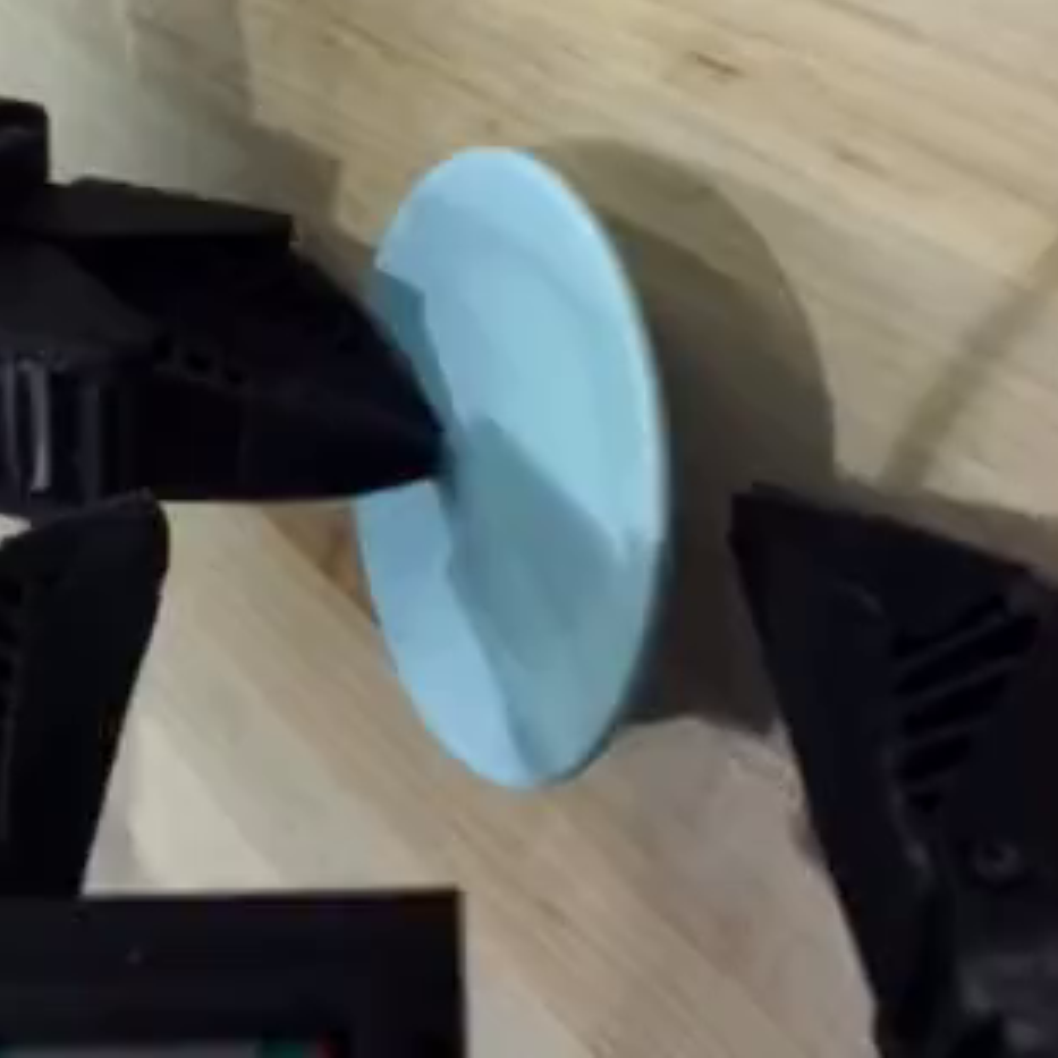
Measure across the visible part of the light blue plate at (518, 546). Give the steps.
Real size ≈ 11.0 cm
Edges: (513, 154), (513, 784)
Size in pixels = 784 − 154 = 630 px
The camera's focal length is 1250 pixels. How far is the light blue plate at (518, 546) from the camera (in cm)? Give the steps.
Distance = focal length × real size / size in pixels = 1250 × 11.0 / 630 = 21.8 cm
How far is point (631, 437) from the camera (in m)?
0.184
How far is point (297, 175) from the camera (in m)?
0.286
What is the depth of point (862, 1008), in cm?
21.6
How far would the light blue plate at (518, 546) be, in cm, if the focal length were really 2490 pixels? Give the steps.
Distance = focal length × real size / size in pixels = 2490 × 11.0 / 630 = 43.5 cm
